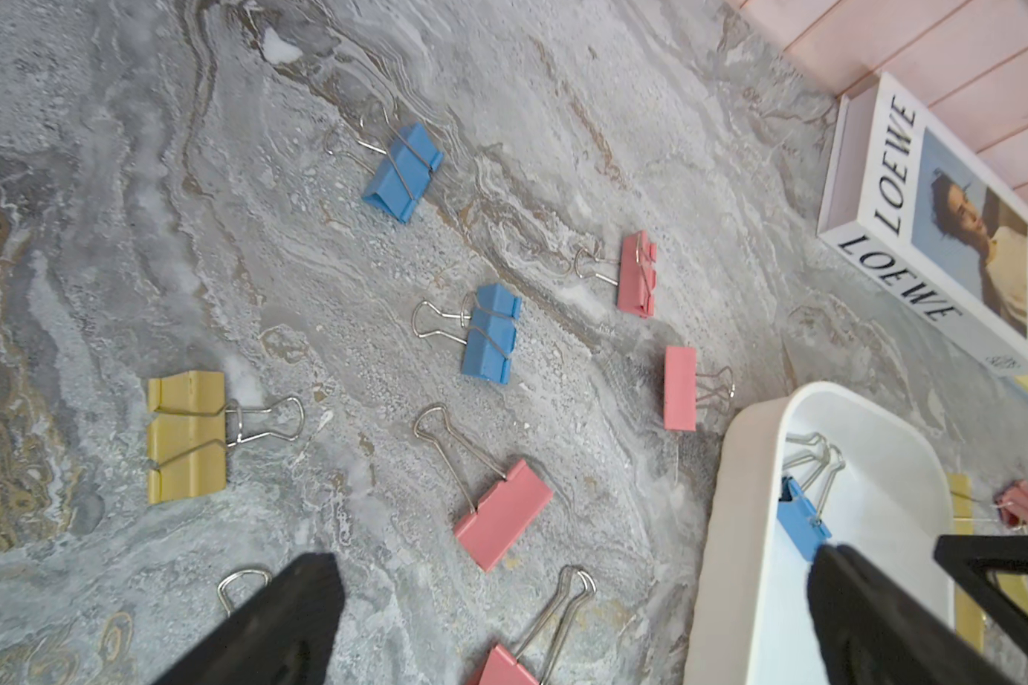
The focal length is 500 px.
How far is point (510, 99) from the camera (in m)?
0.343
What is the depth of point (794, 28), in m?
0.495
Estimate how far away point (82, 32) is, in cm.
24.8
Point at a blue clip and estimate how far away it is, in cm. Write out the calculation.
Location: (411, 163)
Opposite edges: (379, 207), (424, 127)
Apparent span = √((424 − 379)² + (207 − 127)²) = 92 px
Real span ≈ 5.3 cm
Depth = focal length × real span ÷ apparent span = 500 × 5.3 ÷ 92 = 28.8 cm
